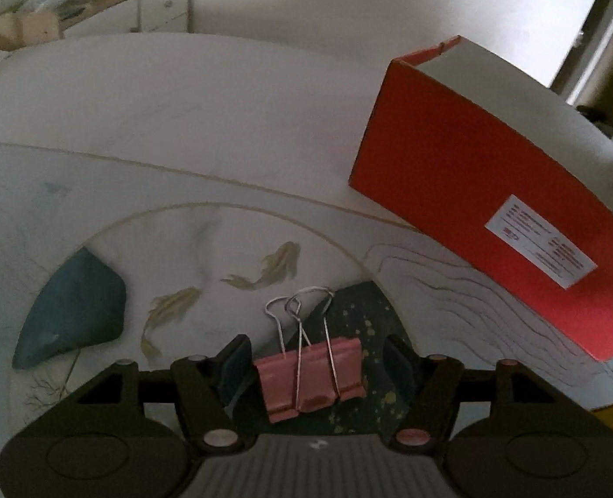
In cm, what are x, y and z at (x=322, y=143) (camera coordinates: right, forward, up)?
(1.4, 27.6, 9.1)

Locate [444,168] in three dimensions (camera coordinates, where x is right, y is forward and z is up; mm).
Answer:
(84, 186, 50)

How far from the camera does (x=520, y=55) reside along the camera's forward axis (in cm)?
77.8

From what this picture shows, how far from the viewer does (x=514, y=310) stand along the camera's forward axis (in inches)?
8.10

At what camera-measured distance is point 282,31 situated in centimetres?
91.9

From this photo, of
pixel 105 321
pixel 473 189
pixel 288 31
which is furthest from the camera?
pixel 288 31

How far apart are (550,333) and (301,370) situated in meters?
0.199

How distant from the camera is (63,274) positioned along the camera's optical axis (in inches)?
6.55

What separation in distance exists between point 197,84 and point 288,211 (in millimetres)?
207

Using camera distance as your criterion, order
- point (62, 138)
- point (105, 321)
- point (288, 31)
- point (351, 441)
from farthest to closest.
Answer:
point (288, 31)
point (62, 138)
point (105, 321)
point (351, 441)

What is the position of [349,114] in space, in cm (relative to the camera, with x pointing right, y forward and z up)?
(4.2, 31.5, 13.8)

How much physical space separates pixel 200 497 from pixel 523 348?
22.8cm

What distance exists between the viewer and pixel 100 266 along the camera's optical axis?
0.574 ft

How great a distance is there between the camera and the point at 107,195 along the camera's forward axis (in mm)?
208

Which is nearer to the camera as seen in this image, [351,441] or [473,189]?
[351,441]

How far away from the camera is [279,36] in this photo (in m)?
0.934

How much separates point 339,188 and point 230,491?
0.733 feet

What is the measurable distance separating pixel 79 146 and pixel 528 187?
34.7 centimetres

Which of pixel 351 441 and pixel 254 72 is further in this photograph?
pixel 254 72

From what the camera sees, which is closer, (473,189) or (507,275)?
(473,189)

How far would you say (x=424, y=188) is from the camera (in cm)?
20.7

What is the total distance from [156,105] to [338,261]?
0.785 feet

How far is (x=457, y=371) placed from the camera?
0.090 m
